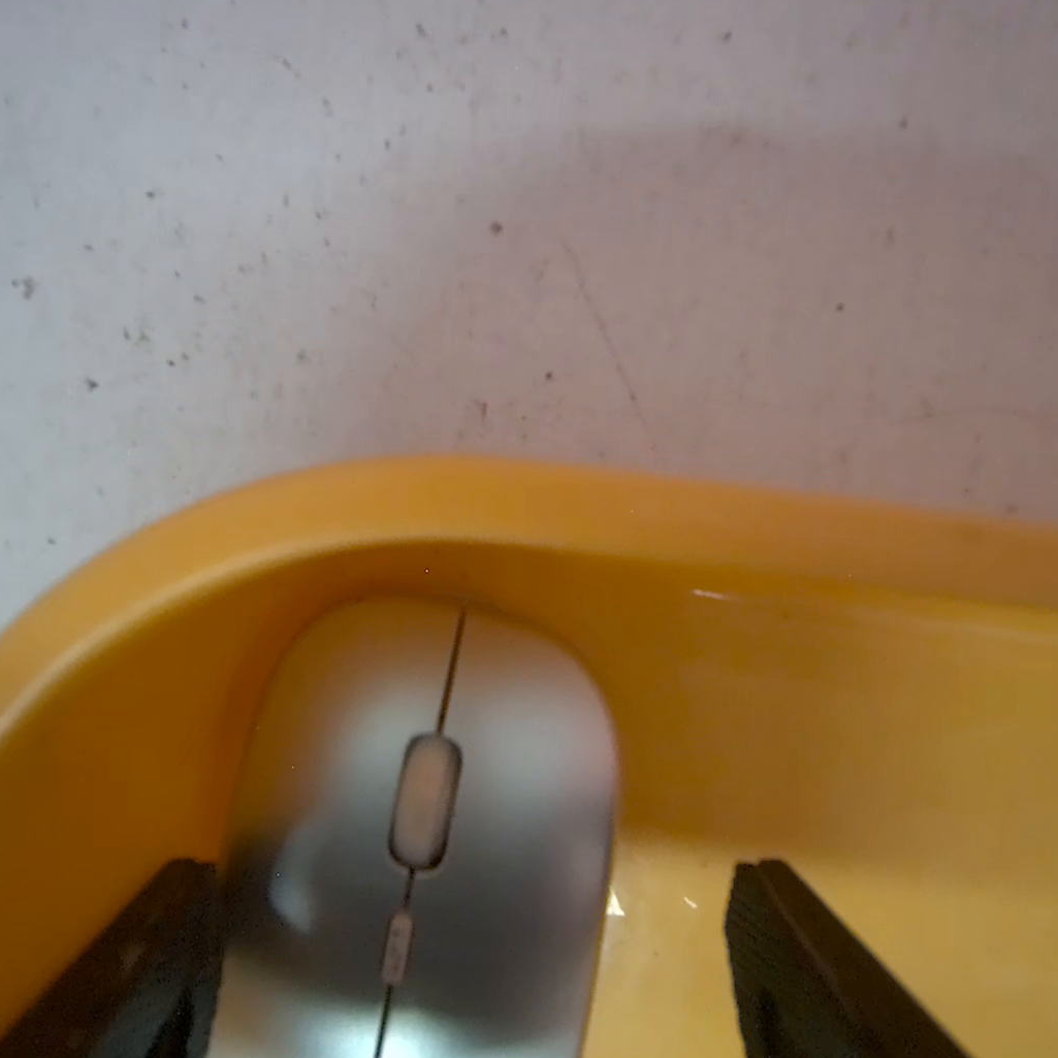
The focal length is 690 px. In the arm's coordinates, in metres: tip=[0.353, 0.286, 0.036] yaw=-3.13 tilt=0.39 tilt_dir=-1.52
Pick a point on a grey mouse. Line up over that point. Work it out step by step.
Grey mouse: at (416, 867)
Where the gripper would land: (501, 904)
Error right in the image ≈ -0.011 m
Error up in the image ≈ 0.008 m
Image right, in the arm's axes = (cos(yaw), sin(yaw)) = (cos(-3.13), sin(-3.13)) = (-1.000, -0.012)
Image up, in the arm's axes = (-sin(yaw), cos(yaw)) = (0.012, -1.000)
Move = error right * image right + error up * image up = -0.011 * (-1.000, -0.012) + 0.008 * (0.012, -1.000) = (0.011, -0.008) m
New position = tip + move = (0.353, 0.286) + (0.011, -0.008) = (0.364, 0.278) m
Length of the move = sqrt(0.011^2 + (-0.008)^2) = 0.014 m
Lined up before moving (within 0.02 m)? 0.014 < 0.02, so yes
